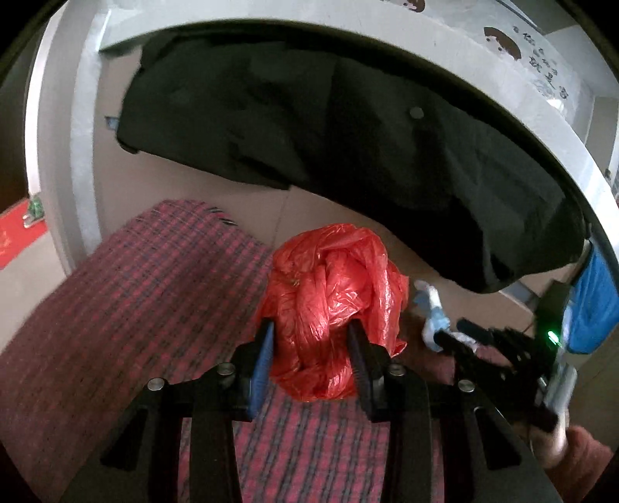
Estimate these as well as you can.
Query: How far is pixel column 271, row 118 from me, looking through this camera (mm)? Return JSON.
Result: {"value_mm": 216}
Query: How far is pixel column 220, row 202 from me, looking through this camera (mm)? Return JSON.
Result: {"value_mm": 310}
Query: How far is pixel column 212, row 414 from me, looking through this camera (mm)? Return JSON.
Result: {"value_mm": 54}
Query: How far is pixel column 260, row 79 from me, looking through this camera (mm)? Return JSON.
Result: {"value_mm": 190}
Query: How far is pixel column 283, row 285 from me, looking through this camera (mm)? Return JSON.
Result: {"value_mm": 124}
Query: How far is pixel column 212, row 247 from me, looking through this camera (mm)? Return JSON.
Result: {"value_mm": 275}
